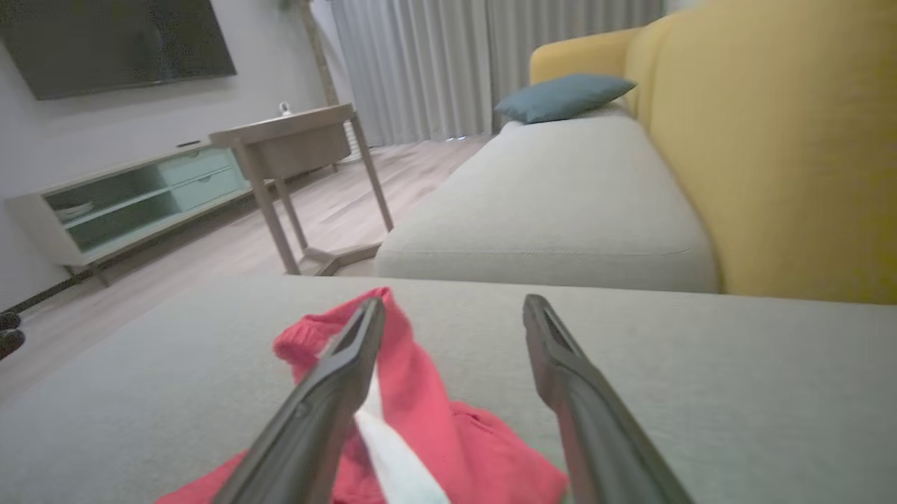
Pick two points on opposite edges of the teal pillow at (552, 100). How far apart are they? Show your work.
True size ≈ 52.6 cm
Edge pixels: (505, 114), (627, 80)
Size in pixels = √((627 - 505)² + (114 - 80)²) = 127 px
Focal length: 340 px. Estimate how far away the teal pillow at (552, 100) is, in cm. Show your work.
Distance from the camera = focal length × true size / size in pixels = 340 × 52.6 / 127 = 140.8 cm
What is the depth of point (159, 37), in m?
1.989
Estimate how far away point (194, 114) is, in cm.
229.9
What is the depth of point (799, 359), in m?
0.233
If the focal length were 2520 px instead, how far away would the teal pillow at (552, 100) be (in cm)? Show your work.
Distance from the camera = focal length × true size / size in pixels = 2520 × 52.6 / 127 = 1043.7 cm
